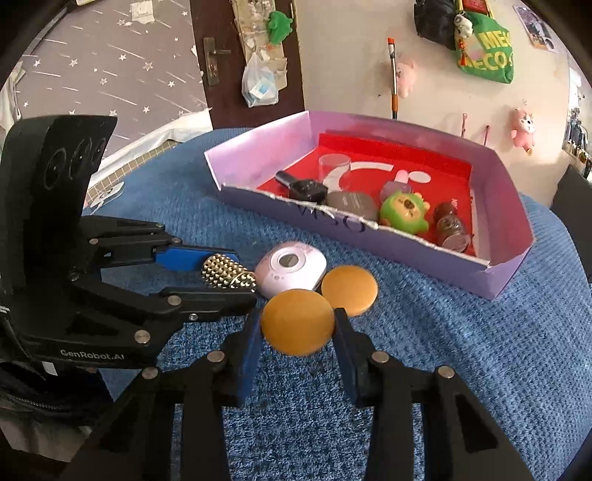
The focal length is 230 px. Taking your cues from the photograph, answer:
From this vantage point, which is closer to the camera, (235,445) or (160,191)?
(235,445)

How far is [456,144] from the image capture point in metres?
0.236

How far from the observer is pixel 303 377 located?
0.404 ft

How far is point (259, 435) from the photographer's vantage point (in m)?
0.099

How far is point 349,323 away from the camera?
102 mm

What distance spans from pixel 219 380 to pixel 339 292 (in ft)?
0.315

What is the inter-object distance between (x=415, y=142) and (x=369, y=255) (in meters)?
0.225

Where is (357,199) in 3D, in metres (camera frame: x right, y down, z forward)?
(0.059, -0.056, 0.211)

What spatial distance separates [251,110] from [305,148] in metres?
0.922

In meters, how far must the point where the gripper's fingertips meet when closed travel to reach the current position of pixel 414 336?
0.079

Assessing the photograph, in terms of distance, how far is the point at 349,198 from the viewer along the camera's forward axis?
212 millimetres

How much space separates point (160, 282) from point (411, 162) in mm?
363

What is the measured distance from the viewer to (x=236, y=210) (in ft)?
0.833

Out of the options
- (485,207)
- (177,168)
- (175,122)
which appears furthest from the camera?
(175,122)

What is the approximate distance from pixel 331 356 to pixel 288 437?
57mm

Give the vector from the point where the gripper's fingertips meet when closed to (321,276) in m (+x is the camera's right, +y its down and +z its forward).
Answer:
(0.017, -0.022, 0.031)

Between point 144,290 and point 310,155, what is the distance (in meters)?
0.308

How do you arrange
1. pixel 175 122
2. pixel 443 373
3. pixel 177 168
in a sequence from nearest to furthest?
pixel 443 373
pixel 177 168
pixel 175 122

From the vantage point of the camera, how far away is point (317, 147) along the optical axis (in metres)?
0.364

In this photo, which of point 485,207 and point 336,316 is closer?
point 336,316

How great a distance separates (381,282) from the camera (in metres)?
0.164

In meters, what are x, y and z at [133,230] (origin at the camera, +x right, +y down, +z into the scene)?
(-0.121, -0.020, 0.137)

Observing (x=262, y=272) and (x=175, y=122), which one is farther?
(x=175, y=122)

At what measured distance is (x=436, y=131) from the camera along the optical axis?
24.5 cm

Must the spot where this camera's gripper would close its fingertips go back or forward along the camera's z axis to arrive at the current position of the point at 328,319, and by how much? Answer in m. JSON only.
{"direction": "back", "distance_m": 0.019}

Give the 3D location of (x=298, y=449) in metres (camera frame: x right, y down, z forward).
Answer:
(0.001, 0.106, 0.092)

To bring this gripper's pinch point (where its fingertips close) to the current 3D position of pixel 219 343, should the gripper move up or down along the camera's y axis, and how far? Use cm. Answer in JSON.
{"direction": "down", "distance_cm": 2.4}
